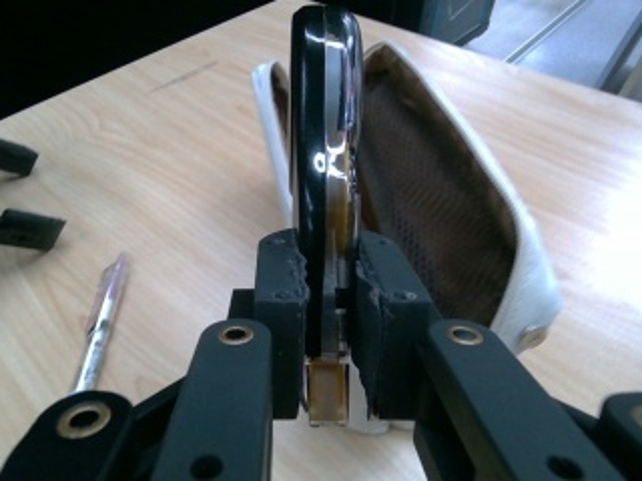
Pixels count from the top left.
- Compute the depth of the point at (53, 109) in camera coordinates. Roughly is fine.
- ~411 mm
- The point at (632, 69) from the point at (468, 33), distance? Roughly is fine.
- ~581 mm
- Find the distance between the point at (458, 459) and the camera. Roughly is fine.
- ~65 mm
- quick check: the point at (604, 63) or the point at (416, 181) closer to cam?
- the point at (416, 181)
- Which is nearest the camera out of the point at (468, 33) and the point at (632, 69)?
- the point at (632, 69)
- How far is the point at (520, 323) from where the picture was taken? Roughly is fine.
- ~165 mm
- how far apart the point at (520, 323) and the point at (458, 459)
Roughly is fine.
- ~112 mm
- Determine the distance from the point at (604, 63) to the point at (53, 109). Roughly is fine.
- ~2021 mm
